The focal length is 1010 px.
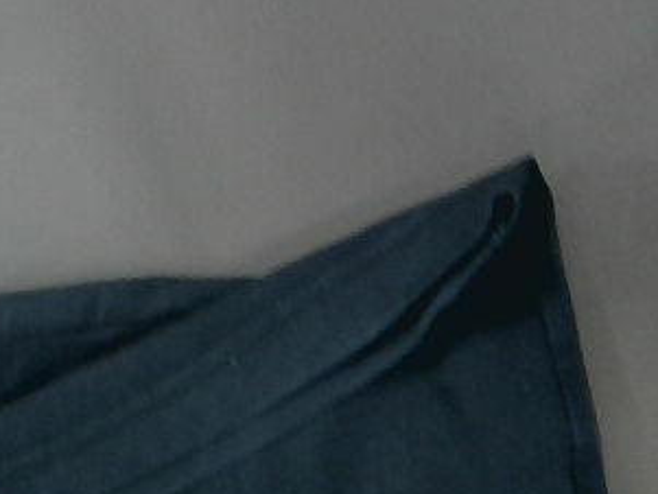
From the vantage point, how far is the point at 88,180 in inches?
12.72

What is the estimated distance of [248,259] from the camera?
29.8cm

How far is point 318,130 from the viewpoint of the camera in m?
0.284

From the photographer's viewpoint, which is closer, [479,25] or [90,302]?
[479,25]

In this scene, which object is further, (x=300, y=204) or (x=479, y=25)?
(x=300, y=204)

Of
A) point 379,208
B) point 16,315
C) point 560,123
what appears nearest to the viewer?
point 560,123

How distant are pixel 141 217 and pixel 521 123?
124 millimetres

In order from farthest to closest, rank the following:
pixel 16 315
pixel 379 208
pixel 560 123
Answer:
pixel 16 315, pixel 379 208, pixel 560 123

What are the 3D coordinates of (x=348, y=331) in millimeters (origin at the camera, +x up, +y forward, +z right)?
(-23, 277, 5)

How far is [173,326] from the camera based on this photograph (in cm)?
30.1

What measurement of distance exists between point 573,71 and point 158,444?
6.26 inches

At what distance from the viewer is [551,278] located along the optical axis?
25.3 centimetres

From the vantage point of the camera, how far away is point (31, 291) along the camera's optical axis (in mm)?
331

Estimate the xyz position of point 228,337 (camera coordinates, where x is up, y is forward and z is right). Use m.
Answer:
(-0.026, 0.291, -0.029)

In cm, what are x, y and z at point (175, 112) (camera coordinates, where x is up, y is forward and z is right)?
(4.1, 30.6, -4.7)

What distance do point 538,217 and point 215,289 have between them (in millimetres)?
99

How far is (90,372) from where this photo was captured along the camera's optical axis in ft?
1.026

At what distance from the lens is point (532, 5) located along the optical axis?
254 millimetres

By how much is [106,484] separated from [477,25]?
6.93 inches

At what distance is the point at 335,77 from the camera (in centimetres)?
28.0

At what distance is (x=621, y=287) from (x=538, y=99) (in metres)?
0.051

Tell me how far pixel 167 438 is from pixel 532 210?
126 mm

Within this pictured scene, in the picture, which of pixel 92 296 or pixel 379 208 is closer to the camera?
pixel 379 208
